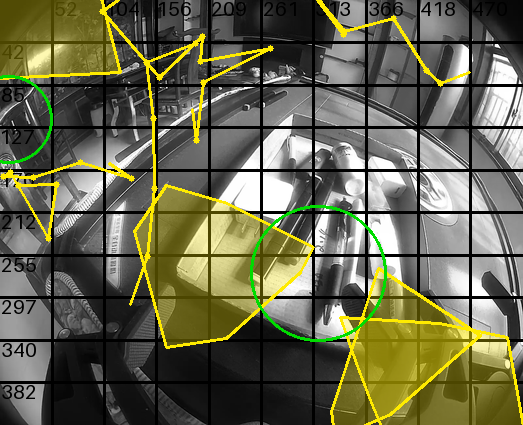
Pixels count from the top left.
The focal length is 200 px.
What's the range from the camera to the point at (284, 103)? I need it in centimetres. About 42.3 cm.
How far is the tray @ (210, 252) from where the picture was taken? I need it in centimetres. 16.9 cm.
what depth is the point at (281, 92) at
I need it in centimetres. Close to 44.7 cm.
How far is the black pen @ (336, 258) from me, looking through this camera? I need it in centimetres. 17.0 cm.
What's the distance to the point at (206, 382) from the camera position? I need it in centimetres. Around 11.1 cm.
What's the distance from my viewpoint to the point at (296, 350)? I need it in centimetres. Looks like 13.4 cm.
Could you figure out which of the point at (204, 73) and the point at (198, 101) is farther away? It's the point at (204, 73).
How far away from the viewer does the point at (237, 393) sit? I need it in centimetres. Roughly 10.9 cm from the viewpoint.
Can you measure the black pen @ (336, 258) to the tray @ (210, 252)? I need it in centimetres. My estimate is 11.3 cm.
